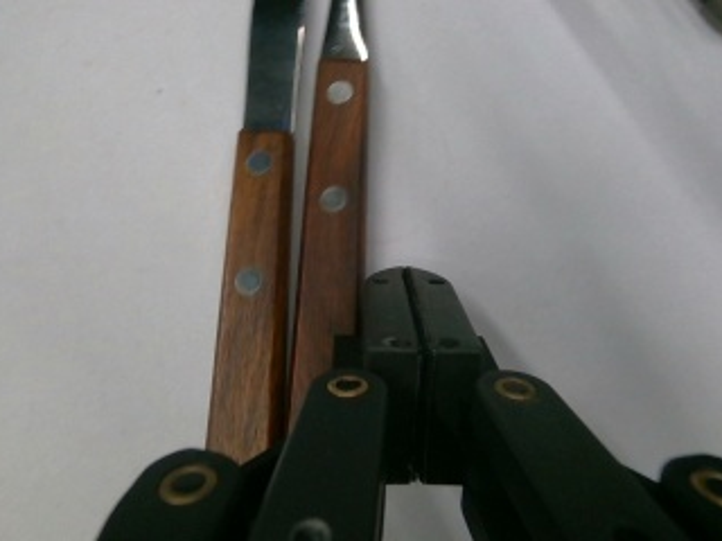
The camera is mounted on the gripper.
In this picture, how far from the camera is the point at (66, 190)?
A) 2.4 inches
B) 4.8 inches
B
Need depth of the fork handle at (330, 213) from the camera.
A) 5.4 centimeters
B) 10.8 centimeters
B
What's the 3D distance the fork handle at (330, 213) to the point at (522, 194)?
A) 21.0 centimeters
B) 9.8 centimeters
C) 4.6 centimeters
C
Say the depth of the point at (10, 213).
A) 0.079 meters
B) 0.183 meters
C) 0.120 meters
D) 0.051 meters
C
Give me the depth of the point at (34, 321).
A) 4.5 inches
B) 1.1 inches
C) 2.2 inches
A
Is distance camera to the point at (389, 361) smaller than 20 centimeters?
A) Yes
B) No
A
